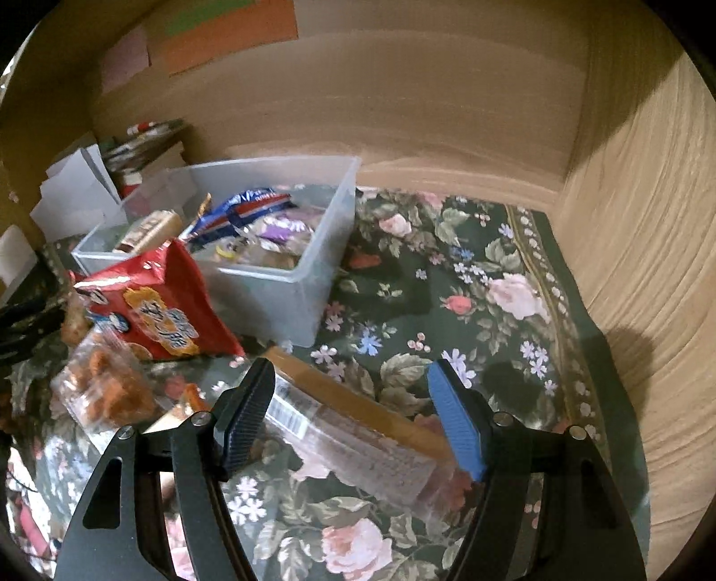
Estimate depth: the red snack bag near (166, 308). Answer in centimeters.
13.1
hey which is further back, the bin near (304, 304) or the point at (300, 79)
point at (300, 79)
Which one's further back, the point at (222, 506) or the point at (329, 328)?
point at (329, 328)
